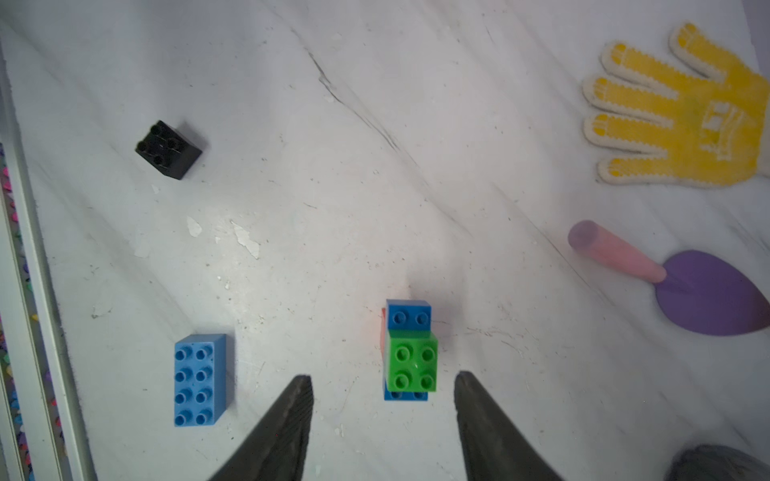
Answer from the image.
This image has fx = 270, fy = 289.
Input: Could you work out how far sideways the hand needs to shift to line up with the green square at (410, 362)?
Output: Right by 0.018 metres
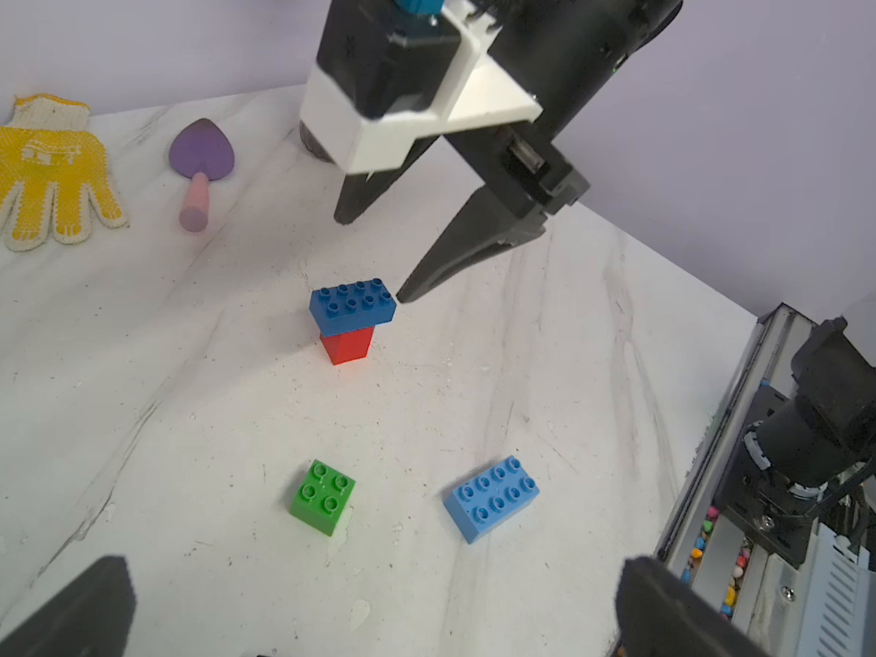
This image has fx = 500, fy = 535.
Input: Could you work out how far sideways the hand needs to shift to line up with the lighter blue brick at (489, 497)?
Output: Right by 0.076 metres
